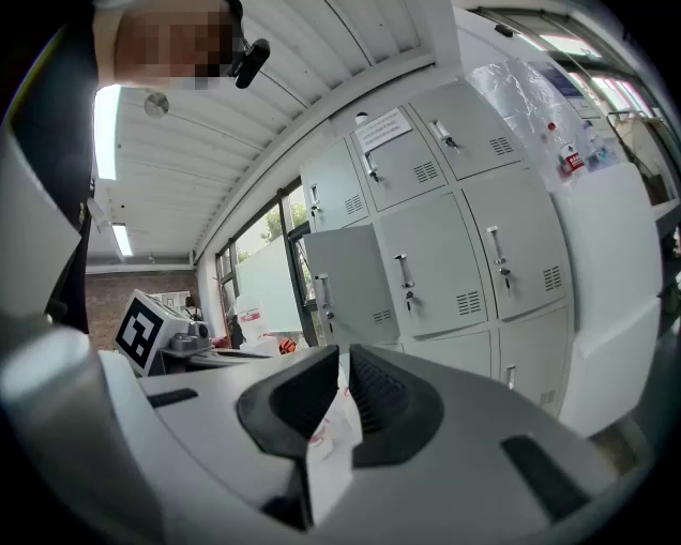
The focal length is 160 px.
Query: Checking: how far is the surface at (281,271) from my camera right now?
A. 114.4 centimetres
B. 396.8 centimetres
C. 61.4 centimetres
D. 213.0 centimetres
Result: D.
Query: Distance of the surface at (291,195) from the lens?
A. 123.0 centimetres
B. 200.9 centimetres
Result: B.
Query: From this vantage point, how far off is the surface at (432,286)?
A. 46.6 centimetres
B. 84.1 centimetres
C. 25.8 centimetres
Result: A.
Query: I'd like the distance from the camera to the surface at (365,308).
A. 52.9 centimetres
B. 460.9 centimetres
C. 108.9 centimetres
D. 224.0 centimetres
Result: A.
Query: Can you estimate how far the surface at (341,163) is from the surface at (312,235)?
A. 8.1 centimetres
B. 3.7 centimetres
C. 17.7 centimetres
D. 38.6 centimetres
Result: D.
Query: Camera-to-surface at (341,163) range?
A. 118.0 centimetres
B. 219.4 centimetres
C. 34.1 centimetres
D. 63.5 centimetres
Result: D.
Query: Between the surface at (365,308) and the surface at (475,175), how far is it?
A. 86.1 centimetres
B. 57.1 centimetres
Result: B.
